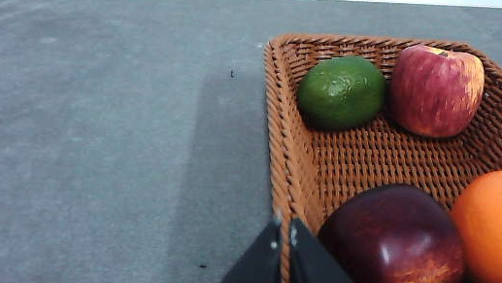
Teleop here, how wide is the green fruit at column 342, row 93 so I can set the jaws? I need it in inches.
3 in
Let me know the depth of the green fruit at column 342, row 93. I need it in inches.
13 in
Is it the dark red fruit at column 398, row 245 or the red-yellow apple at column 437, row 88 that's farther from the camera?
The red-yellow apple
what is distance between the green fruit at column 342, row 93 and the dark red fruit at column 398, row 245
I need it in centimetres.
16 cm
